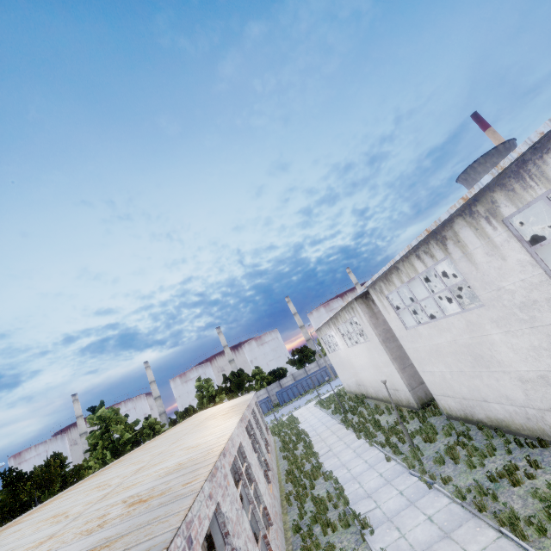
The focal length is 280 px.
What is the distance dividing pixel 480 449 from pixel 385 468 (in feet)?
14.5

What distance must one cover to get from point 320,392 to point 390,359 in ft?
90.5

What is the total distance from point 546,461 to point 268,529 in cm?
978

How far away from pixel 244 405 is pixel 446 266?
15499mm

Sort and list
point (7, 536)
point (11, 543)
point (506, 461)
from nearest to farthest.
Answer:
point (11, 543) < point (7, 536) < point (506, 461)

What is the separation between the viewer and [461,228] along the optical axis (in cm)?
896

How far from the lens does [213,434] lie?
10.4 metres

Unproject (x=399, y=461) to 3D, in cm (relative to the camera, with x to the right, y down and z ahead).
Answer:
(564, 852, 1259)

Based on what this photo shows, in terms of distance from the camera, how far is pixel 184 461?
7426 mm

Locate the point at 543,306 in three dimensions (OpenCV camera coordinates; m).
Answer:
(7.40, 0.87, 7.60)

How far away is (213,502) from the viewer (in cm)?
580

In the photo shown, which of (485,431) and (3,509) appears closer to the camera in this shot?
(485,431)

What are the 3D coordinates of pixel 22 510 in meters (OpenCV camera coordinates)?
(-18.26, 17.01, 19.91)

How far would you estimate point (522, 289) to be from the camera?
796 cm

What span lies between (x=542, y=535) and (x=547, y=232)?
61.8ft

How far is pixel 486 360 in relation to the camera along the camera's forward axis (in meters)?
10.3

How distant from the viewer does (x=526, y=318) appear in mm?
8203

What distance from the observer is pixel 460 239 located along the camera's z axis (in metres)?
9.20

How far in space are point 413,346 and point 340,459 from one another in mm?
8008

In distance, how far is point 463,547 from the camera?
7301mm

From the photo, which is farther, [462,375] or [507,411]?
[462,375]

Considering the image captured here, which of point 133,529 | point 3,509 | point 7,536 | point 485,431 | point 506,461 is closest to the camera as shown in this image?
point 133,529
